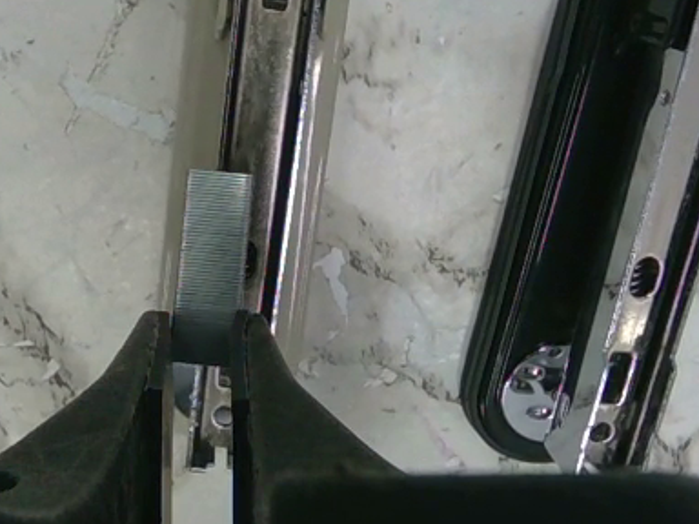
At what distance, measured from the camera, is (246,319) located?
0.444 feet

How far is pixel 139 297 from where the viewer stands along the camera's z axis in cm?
19.2

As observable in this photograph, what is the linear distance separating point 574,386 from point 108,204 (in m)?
0.113

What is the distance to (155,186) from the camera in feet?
0.594

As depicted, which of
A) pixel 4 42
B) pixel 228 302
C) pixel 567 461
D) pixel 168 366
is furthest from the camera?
pixel 567 461

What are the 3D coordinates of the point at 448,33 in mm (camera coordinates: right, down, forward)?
(21, -50, 175)

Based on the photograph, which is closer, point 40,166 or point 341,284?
point 40,166

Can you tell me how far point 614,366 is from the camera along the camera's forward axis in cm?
17.9

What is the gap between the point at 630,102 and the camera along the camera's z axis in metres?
0.167

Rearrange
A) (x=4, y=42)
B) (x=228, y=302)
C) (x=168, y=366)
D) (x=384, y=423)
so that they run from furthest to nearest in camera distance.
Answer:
(x=384, y=423), (x=4, y=42), (x=228, y=302), (x=168, y=366)

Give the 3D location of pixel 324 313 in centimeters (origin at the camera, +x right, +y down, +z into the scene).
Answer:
(-0.7, 1.3, 19.9)

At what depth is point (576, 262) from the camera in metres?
0.186

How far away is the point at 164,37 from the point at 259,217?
47mm

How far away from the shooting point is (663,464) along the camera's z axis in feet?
0.754

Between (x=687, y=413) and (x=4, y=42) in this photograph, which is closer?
(x=4, y=42)

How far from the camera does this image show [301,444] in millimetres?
84

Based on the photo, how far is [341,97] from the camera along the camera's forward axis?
0.178m

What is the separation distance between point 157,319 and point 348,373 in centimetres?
8.1

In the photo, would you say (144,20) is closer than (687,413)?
Yes

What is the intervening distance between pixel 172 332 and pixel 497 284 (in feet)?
0.304

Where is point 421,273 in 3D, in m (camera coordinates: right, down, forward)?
(0.017, 0.003, 0.198)

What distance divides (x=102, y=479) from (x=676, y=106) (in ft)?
0.430

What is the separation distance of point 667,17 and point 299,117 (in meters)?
0.071
